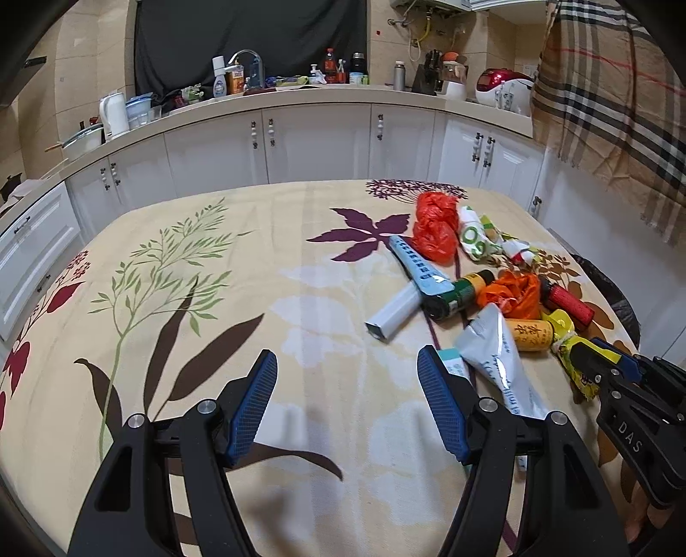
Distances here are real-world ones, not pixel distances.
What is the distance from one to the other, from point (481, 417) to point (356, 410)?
0.08 m

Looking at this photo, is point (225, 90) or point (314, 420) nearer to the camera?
point (314, 420)

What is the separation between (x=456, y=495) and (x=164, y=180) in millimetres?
1304

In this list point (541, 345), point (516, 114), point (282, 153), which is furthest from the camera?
point (282, 153)

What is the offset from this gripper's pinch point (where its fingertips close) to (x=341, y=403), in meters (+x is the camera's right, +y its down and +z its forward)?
(-0.003, 0.032, 0.011)

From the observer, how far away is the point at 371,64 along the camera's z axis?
3.748 feet

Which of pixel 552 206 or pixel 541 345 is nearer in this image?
pixel 541 345

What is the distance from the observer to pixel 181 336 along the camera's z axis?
16.9 cm

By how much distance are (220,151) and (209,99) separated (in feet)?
2.10

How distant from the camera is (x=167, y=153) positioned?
0.81 m

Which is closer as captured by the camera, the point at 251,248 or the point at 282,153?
the point at 251,248

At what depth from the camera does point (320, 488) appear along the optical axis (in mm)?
103

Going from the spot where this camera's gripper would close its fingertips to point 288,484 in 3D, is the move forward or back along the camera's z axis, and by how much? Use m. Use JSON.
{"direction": "back", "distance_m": 0.027}

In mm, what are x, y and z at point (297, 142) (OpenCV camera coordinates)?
(-200, -589, 935)

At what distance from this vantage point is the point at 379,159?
1.05 m

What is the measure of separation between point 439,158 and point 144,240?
120.3cm

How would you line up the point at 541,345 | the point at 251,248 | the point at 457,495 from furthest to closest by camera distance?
the point at 251,248, the point at 541,345, the point at 457,495

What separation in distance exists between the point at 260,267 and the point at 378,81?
5.189ft

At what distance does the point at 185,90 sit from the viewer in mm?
993

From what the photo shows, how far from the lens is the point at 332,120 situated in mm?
900

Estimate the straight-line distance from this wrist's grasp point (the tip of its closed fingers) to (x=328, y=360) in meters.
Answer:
0.04

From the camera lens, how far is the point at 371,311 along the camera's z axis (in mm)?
195

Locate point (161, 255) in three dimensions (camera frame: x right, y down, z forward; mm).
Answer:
(-218, -38, 251)

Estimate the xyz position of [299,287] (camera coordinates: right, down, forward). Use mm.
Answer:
(-39, 0, 214)

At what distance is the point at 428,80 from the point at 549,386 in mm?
1548

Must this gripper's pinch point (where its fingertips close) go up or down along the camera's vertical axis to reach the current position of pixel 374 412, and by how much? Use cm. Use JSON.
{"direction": "down", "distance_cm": 3.6}

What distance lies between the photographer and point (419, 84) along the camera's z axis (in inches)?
44.67
